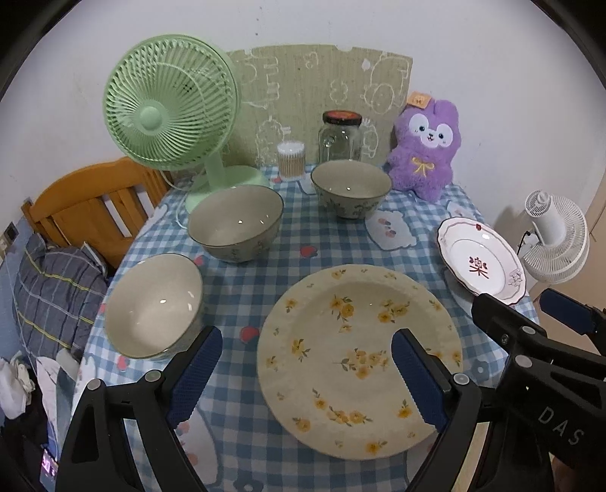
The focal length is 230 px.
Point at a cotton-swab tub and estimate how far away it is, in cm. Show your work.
Position in the image: (291, 160)
Opposite edges: (277, 160), (305, 160)
Apparent span = 305 - 277 = 28 px
Physical span ≈ 5.3 cm
Distance = focal length · physical span / apparent span = 230 · 5.3 / 28 = 43.5 cm
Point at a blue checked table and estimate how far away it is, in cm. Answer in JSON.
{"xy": [326, 242], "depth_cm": 33.8}
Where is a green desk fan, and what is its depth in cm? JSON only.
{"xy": [171, 106], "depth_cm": 19.3}
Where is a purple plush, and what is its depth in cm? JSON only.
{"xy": [426, 148], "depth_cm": 35.2}
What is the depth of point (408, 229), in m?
0.36
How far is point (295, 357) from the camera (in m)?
0.21
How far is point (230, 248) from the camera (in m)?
0.24
